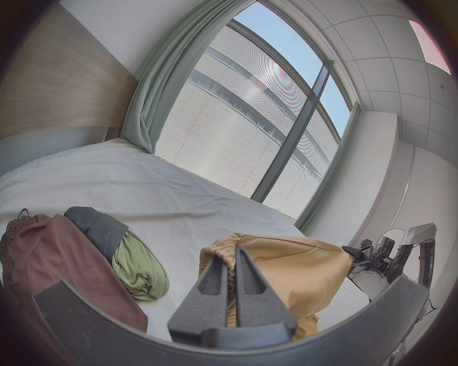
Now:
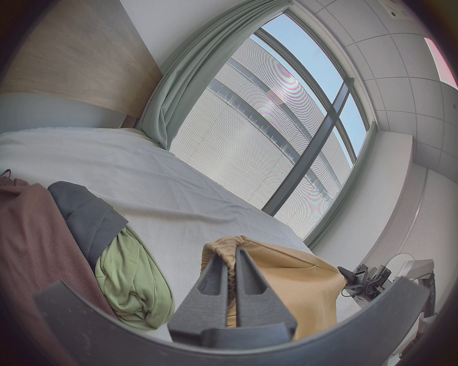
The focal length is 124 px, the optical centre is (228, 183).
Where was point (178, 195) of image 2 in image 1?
[166, 198]
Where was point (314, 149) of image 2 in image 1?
[298, 132]
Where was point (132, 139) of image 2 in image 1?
[118, 150]
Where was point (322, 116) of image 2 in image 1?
[304, 99]
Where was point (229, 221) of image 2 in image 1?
[214, 213]
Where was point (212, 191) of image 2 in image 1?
[198, 188]
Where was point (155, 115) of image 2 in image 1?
[136, 123]
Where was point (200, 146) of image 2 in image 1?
[183, 145]
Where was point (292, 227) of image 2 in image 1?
[282, 211]
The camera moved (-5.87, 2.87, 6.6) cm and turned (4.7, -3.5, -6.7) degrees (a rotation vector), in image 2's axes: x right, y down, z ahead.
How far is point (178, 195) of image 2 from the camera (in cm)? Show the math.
In image 1: (166, 198)
Lens distortion: too large to triangulate
Depth ≈ 43.9 cm
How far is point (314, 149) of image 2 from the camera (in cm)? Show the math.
In image 1: (298, 132)
Lens distortion: too large to triangulate
Depth ≈ 127.3 cm
